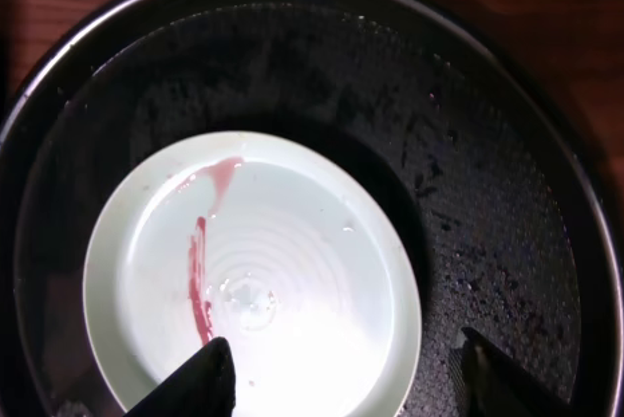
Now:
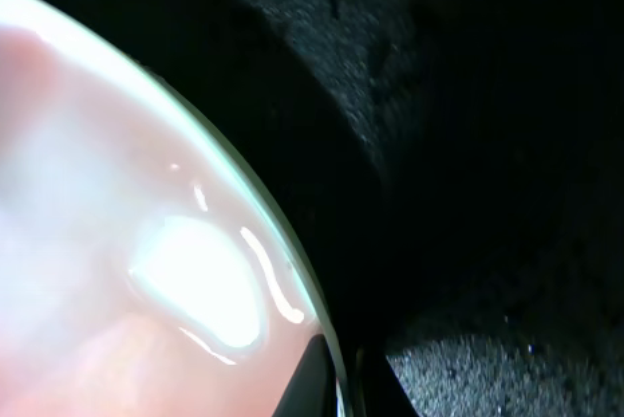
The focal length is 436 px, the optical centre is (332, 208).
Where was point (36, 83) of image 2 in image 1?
[265, 183]
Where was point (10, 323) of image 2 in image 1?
[224, 296]
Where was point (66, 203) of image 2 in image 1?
[268, 233]
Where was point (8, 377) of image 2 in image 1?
[215, 328]
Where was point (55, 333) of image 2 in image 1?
[248, 299]
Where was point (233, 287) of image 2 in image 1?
[342, 267]
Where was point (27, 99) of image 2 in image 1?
[259, 190]
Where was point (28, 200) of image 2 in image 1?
[249, 232]
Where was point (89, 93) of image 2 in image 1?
[287, 187]
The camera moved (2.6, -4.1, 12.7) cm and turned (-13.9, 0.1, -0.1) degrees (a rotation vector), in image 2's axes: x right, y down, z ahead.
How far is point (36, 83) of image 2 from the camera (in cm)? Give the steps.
In image 1: (265, 183)
Lens distortion: small
With the camera's turn undone = (265, 183) rotated by (13.9, -0.1, 0.1) degrees = (261, 73)
Disparity in x = 261 - 36 = 225 px
Pixels from centre = 261 - 332 = -71 px
Depth = (focal length * move right - pixels from centre * move ahead) / disparity = (436 * 2.6 - (-71) * 12.7) / 225 = (1133.6 - (-901.7)) / 225 = 2035.3 / 225 = 9.0 cm
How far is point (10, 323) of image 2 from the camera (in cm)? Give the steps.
In image 1: (224, 296)
Lens distortion: small
With the camera's turn undone = (224, 296) rotated by (13.9, -0.1, 0.1) degrees = (225, 189)
Disparity in x = 225 - 10 = 215 px
Pixels from centre = 225 - 332 = -107 px
Depth = (focal length * move right - pixels from centre * move ahead) / disparity = (436 * 2.6 - (-107) * 12.7) / 215 = (1133.6 - (-1358.9)) / 215 = 2492.5 / 215 = 11.6 cm
